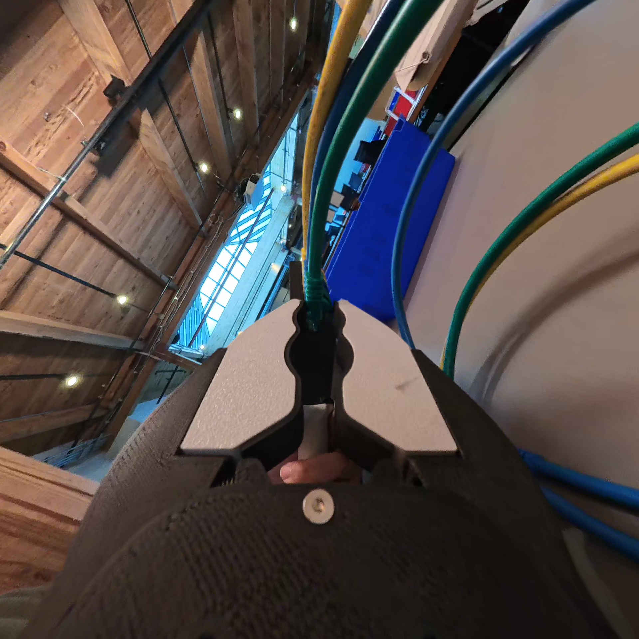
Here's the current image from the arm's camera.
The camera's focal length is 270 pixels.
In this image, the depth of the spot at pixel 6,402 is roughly 308cm.
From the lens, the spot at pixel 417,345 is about 26cm away.
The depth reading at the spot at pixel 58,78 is 224cm.
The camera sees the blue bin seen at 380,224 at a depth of 35cm.
